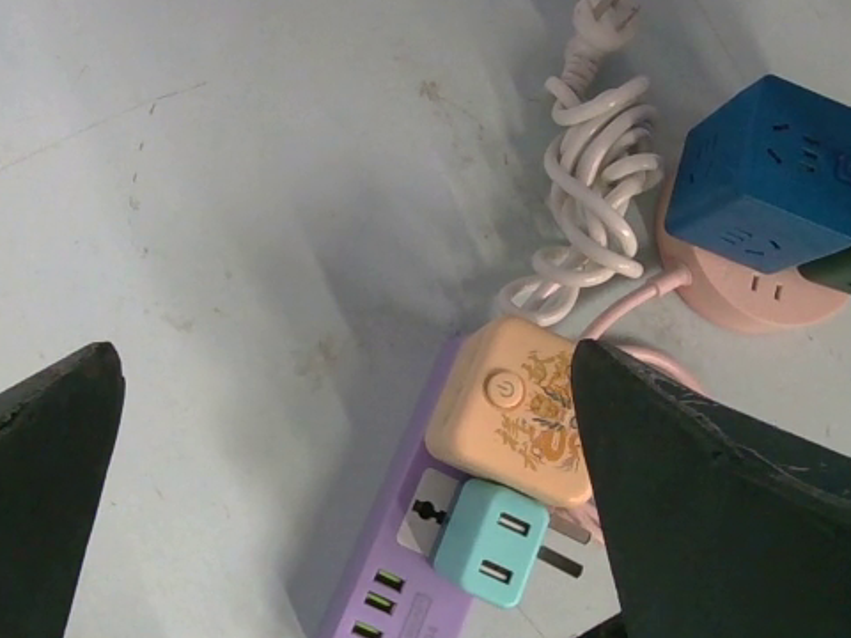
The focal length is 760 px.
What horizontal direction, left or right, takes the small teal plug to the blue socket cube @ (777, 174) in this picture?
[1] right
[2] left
1
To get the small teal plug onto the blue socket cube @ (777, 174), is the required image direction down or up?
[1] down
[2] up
2
